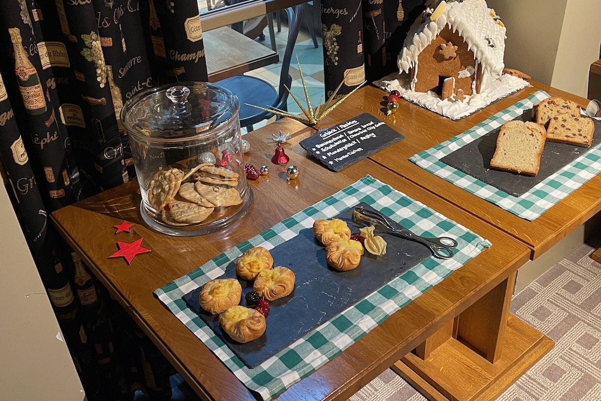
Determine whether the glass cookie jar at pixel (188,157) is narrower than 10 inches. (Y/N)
Y
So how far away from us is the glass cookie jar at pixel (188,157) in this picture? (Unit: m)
1.674 metres
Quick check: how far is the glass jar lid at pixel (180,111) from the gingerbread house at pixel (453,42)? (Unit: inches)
24.4 inches
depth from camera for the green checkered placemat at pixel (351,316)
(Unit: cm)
142.9 centimetres
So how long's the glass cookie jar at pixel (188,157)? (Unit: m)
0.280 metres
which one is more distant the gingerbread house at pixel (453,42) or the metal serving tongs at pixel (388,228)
the gingerbread house
